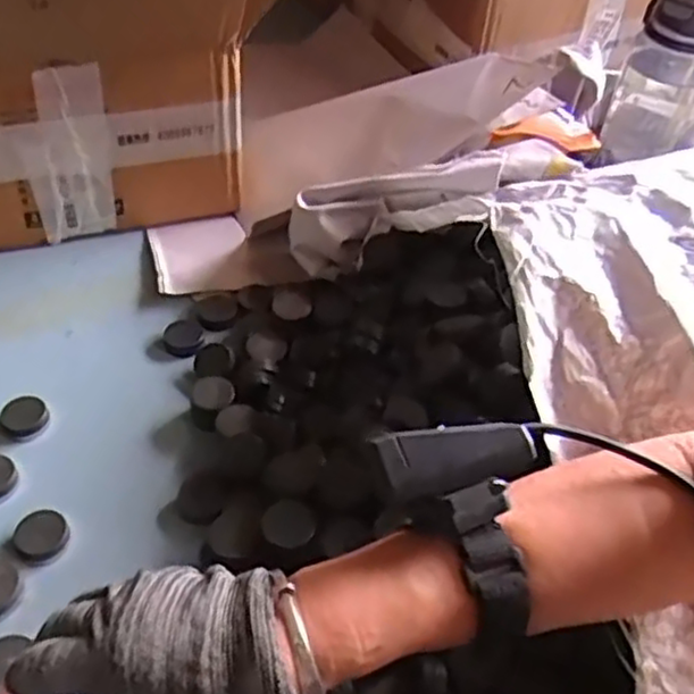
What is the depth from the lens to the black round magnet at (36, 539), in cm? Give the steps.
Opposite edges: (11, 536), (70, 536)
Physical size parallel to the image plane ~ 3.8 cm
Size in pixels = 70 - 11 = 59 px
Focal length ~ 780 px
Depth = focal length * physical size / size in pixels = 780 * 3.8 / 59 = 50.2 cm
